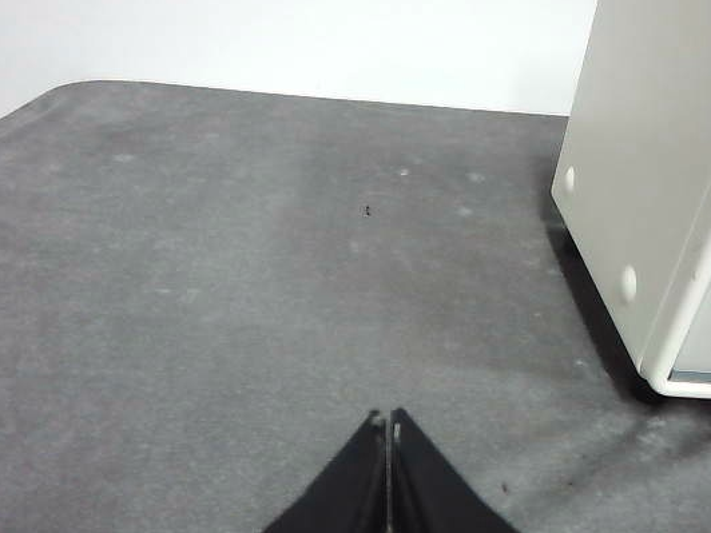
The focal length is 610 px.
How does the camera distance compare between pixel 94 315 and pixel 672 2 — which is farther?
pixel 94 315

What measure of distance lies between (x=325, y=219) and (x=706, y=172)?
266 millimetres

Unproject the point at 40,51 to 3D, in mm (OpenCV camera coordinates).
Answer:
(-332, -227, 671)

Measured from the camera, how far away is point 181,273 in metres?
0.373

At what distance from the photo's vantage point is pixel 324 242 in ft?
1.352

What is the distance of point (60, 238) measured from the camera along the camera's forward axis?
40.1 cm

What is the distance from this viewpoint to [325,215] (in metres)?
0.447

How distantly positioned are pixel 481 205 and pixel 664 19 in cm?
22.4

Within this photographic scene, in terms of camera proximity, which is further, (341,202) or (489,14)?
(489,14)

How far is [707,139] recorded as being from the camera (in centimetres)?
22.4

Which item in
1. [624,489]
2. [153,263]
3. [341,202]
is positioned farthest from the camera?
[341,202]

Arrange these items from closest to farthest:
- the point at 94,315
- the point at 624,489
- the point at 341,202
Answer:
the point at 624,489 < the point at 94,315 < the point at 341,202

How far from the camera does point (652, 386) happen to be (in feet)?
0.863

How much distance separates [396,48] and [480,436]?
48.7 centimetres

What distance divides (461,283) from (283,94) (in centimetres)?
39.3

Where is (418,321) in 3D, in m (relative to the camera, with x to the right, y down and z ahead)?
(0.036, 0.031, 0.342)

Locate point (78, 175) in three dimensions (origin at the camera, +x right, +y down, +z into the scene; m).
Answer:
(-0.211, -0.069, 0.481)

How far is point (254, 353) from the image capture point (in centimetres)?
31.2

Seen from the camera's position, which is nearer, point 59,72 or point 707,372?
point 707,372

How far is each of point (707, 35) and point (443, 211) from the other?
248 millimetres

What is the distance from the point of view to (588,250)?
34.6 centimetres

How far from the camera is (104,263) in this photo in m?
0.378

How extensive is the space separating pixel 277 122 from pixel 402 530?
1.827 feet
